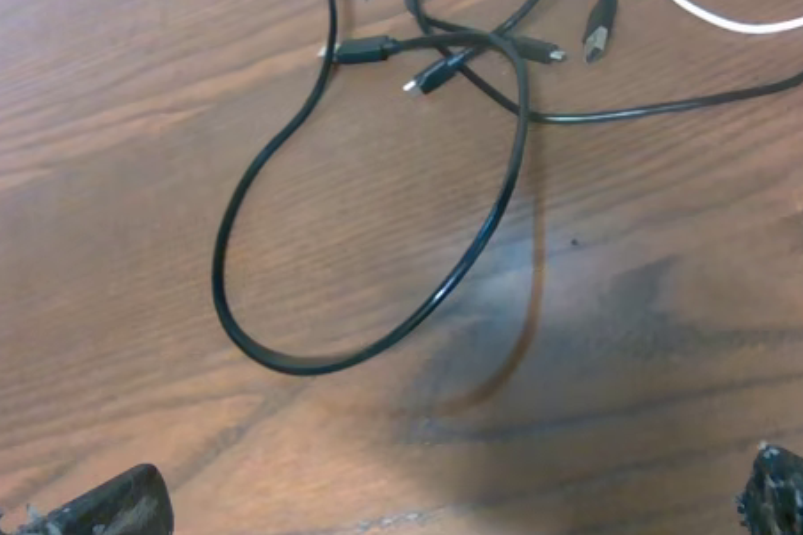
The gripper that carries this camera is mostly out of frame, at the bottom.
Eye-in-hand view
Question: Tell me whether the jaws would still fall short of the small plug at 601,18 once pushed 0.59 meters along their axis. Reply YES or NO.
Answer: NO.

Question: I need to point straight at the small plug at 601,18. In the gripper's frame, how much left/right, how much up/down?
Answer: 0.076 meters right / 0.084 meters up.

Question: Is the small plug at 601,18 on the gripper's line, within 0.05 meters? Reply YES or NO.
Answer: NO.

